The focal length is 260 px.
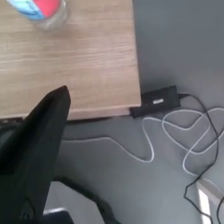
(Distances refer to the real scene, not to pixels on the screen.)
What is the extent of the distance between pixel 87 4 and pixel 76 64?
3.58 inches

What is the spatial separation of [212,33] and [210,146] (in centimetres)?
50.2

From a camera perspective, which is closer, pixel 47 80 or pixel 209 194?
pixel 47 80

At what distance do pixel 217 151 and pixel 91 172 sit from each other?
53.3 cm

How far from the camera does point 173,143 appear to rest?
3.503 ft

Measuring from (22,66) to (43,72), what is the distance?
3.1 cm

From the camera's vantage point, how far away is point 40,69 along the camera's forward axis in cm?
38.5

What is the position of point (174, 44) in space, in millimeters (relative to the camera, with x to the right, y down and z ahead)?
(275, -296, 1120)

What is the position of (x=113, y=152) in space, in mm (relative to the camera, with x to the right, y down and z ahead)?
(10, 166, 1084)

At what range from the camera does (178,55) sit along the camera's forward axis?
3.657 feet

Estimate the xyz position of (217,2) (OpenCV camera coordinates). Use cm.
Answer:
(47.9, -50.1, 112.3)

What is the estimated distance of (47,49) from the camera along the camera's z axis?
38.6 centimetres

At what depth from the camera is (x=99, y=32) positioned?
0.38 metres

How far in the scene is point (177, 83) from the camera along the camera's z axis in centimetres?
110.3

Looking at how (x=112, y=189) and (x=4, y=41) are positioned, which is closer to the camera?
(x=4, y=41)

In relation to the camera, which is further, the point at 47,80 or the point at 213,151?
the point at 213,151

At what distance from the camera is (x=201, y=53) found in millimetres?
1108

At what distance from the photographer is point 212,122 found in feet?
3.51

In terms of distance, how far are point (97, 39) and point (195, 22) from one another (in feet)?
2.92

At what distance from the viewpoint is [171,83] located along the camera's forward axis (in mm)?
1106

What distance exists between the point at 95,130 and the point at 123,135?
0.12m
